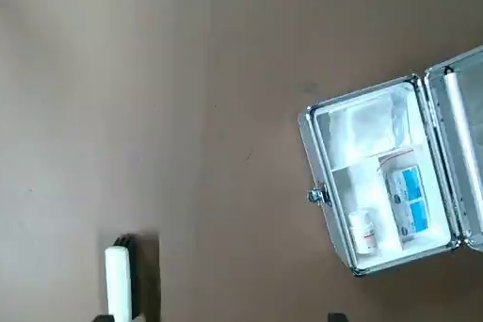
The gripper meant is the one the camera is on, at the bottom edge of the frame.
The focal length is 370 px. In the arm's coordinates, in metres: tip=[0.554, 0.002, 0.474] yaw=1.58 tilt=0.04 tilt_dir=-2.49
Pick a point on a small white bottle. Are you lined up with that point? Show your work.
Small white bottle: pixel (362, 232)
Spot straight below the gripper: (247, 198)
Offset right in the image ≈ 0.164 m
Offset up in the image ≈ -0.036 m
Image right, in the arm's axes = (cos(yaw), sin(yaw)) = (cos(1.58), sin(1.58)) = (-0.009, 1.000)
Image up, in the arm's axes = (-sin(yaw), cos(yaw)) = (-1.000, -0.009)
Move = offset right · image right + offset up · image up = 0.164 · (-0.009, 1.000) + (-0.036) · (-1.000, -0.009) = (0.035, 0.164) m
Goal = tip + move = (0.554, 0.002) + (0.035, 0.164) = (0.589, 0.166) m
Length of the move = √(0.035² + 0.164²) = 0.168 m
Lined up (within 0.02 m)? 0.168 ≥ 0.02, so no
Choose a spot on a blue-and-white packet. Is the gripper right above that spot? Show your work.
Blue-and-white packet: pixel (408, 200)
Spot straight below the gripper: (247, 198)
Offset right in the image ≈ 0.232 m
Offset up in the image ≈ 0.007 m
Image right, in the arm's axes = (cos(yaw), sin(yaw)) = (cos(1.58), sin(1.58)) = (-0.009, 1.000)
Image up, in the arm's axes = (-sin(yaw), cos(yaw)) = (-1.000, -0.009)
Move = offset right · image right + offset up · image up = 0.232 · (-0.009, 1.000) + 0.007 · (-1.000, -0.009) = (-0.009, 0.232) m
Goal = tip + move = (0.554, 0.002) + (-0.009, 0.232) = (0.545, 0.234) m
Length of the move = √((-0.009)² + 0.232²) = 0.232 m
Lined up (within 0.02 m)? 0.232 ≥ 0.02, so no
